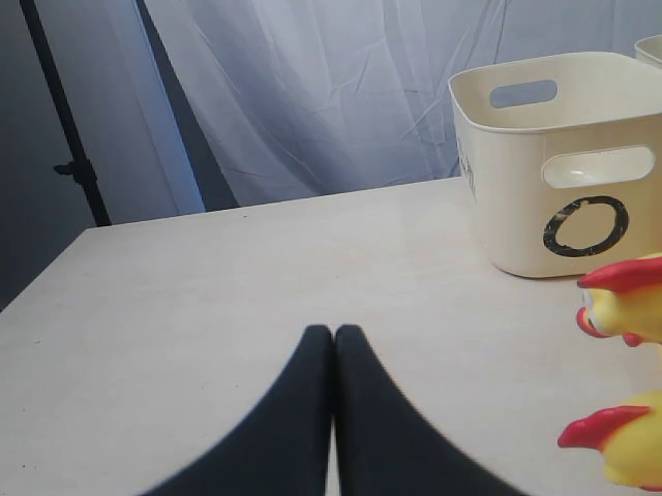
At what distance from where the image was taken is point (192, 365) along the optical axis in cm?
43.7

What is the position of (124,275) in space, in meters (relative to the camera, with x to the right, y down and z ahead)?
(-0.240, 0.059, 0.601)

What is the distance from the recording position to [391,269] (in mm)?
515

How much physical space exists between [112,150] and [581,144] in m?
0.935

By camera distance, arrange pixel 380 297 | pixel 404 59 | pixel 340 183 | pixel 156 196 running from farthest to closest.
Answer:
1. pixel 156 196
2. pixel 340 183
3. pixel 404 59
4. pixel 380 297

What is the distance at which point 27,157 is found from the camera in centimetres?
105.5

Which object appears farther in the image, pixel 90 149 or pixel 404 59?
pixel 90 149

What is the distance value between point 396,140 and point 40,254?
874mm

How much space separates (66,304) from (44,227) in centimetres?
68.1

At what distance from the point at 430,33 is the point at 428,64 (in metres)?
0.044

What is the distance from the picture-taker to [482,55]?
0.766 metres

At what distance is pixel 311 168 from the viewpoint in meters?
0.914

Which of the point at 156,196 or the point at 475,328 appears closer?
the point at 475,328

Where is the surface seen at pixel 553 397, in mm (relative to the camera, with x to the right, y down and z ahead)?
(151, 116, 345)

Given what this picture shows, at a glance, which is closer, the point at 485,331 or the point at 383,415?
the point at 383,415

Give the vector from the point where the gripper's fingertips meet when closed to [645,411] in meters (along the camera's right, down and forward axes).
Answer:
(0.138, 0.051, 0.108)

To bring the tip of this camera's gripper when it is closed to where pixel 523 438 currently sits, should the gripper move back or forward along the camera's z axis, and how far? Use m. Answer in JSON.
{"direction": "forward", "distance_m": 0.201}

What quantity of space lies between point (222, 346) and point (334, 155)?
1.644ft

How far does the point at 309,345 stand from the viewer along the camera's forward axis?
104 millimetres

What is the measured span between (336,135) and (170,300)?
438 millimetres

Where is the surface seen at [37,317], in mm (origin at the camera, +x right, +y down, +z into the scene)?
(-311, 99, 549)

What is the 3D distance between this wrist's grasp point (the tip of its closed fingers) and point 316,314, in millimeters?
354

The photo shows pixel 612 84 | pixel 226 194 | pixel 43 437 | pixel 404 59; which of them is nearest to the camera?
pixel 43 437

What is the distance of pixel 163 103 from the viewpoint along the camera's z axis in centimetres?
98.7

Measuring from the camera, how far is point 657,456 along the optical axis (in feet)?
0.739

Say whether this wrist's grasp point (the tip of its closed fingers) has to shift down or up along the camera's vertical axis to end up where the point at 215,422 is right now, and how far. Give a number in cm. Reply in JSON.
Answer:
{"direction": "down", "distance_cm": 11.3}

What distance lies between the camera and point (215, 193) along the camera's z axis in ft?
3.351
